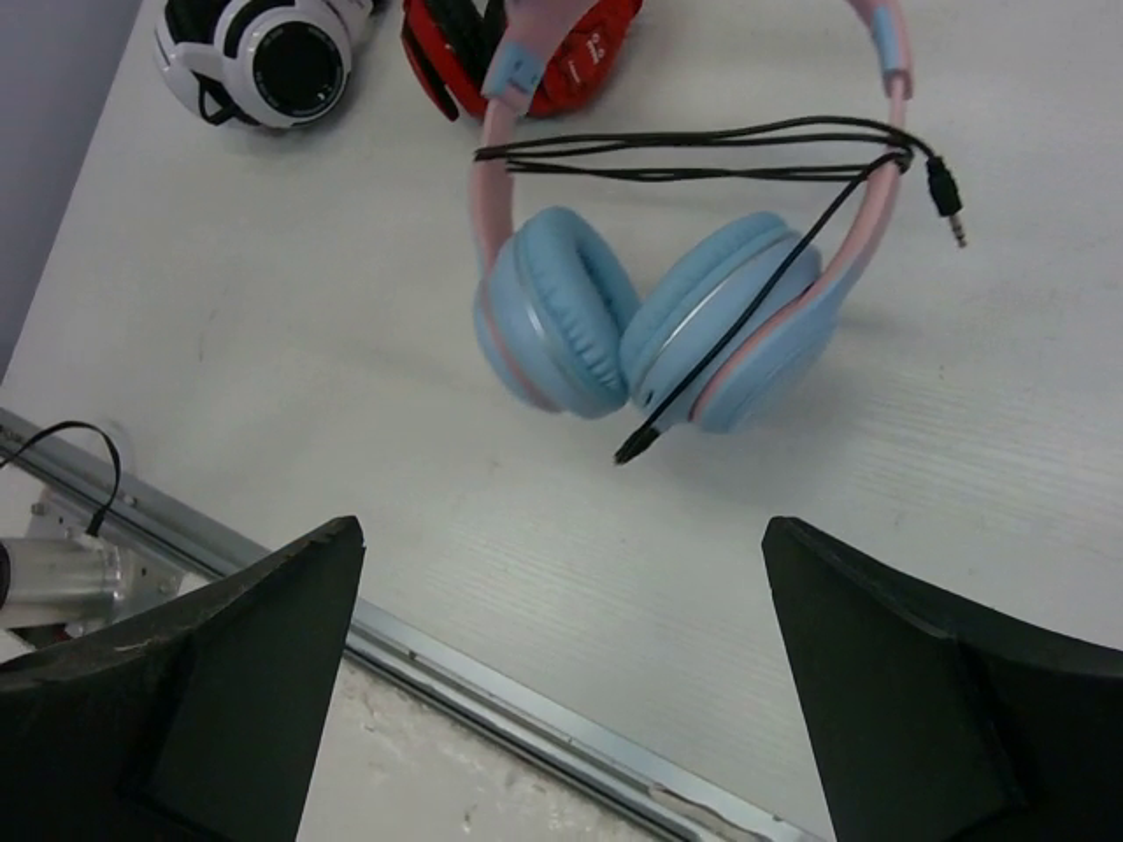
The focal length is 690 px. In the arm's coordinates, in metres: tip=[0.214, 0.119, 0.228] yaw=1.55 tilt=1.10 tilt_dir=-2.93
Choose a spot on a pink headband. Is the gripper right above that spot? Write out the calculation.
Pink headband: at (539, 25)
Where the gripper would land: (749, 558)
Error right in the picture ~ -0.050 m
Error up in the picture ~ 0.223 m
Picture right, in the arm's axes = (cos(yaw), sin(yaw)) = (cos(1.55), sin(1.55)) = (0.021, 1.000)
Picture up, in the arm's axes = (-sin(yaw), cos(yaw)) = (-1.000, 0.021)
Move = error right * picture right + error up * picture up = -0.050 * (0.021, 1.000) + 0.223 * (-1.000, 0.021) = (-0.224, -0.045) m
Target = tip + move = (0.214, 0.119) + (-0.224, -0.045) = (-0.010, 0.074) m
Length of the move = sqrt((-0.224)**2 + (-0.045)**2) = 0.228 m
Lined up (within 0.02 m)? 0.228 >= 0.02, so no
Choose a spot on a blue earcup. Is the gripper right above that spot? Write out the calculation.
Blue earcup: at (555, 302)
Where the gripper would land: (749, 558)
Error right in the picture ~ -0.038 m
Error up in the picture ~ 0.089 m
Picture right, in the arm's axes = (cos(yaw), sin(yaw)) = (cos(1.55), sin(1.55)) = (0.021, 1.000)
Picture up, in the arm's axes = (-sin(yaw), cos(yaw)) = (-1.000, 0.021)
Move = error right * picture right + error up * picture up = -0.038 * (0.021, 1.000) + 0.089 * (-1.000, 0.021) = (-0.090, -0.036) m
Target = tip + move = (0.214, 0.119) + (-0.090, -0.036) = (0.124, 0.083) m
Length of the move = sqrt((-0.090)**2 + (-0.036)**2) = 0.097 m
Lined up (within 0.02 m)? 0.097 >= 0.02, so no
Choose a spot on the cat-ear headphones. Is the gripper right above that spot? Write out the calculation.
Cat-ear headphones: at (739, 320)
Where the gripper would land: (749, 558)
Error right in the picture ~ 0.026 m
Error up in the picture ~ 0.077 m
Picture right, in the arm's axes = (cos(yaw), sin(yaw)) = (cos(1.55), sin(1.55)) = (0.021, 1.000)
Picture up, in the arm's axes = (-sin(yaw), cos(yaw)) = (-1.000, 0.021)
Move = error right * picture right + error up * picture up = 0.026 * (0.021, 1.000) + 0.077 * (-1.000, 0.021) = (-0.076, 0.028) m
Target = tip + move = (0.214, 0.119) + (-0.076, 0.028) = (0.138, 0.147) m
Length of the move = sqrt((-0.076)**2 + 0.028**2) = 0.081 m
Lined up (within 0.02 m)? 0.081 >= 0.02, so no
